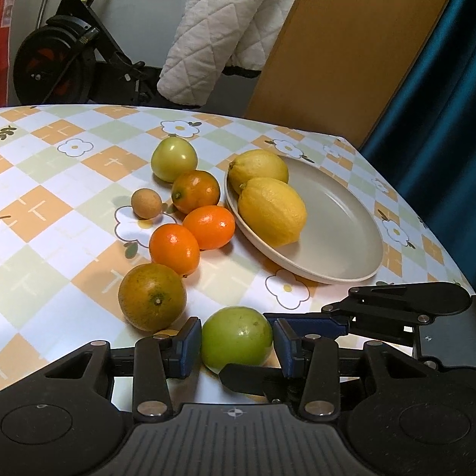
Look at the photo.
The camera is separated from the beige plate by 31 cm.
Side to side, the width of the small brown ball-shaped fruit at (x=146, y=204) is about 3 cm.
Relative to the camera, the small brown ball-shaped fruit at (x=146, y=204) sits at a depth of 23 cm.
Measured from the camera, the farther of the green round fruit at (x=237, y=339) and the white quilted cloth is the white quilted cloth.
The distance from the camera to the dark green-orange fruit at (x=152, y=297) is 15 cm.
